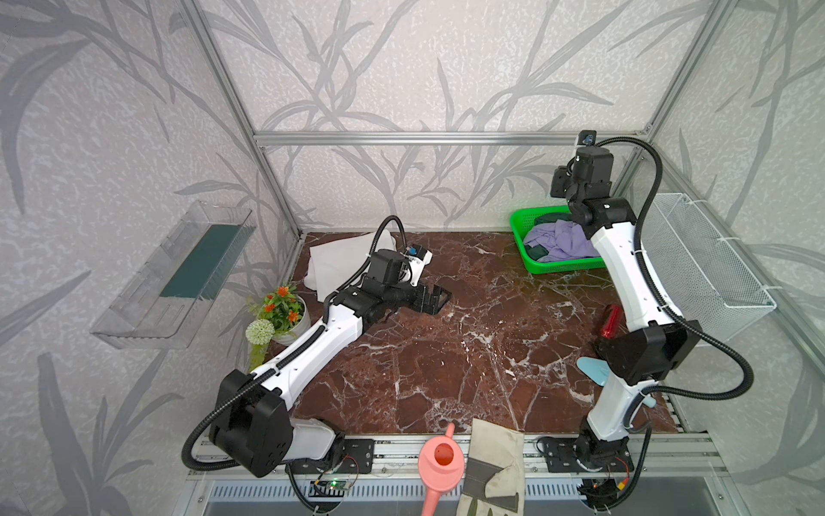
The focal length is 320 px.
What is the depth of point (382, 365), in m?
0.899
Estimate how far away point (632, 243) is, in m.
0.530
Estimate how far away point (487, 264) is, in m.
1.142
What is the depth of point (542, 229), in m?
1.161
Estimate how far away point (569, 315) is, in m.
1.008
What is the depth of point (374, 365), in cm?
90.0
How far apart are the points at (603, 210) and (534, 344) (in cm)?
51.2
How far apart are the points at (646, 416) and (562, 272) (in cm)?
47.1
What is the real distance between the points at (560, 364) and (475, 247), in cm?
49.5
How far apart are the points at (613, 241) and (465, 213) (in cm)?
74.0
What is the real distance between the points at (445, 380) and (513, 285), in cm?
40.3
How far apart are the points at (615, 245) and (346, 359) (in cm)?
74.4
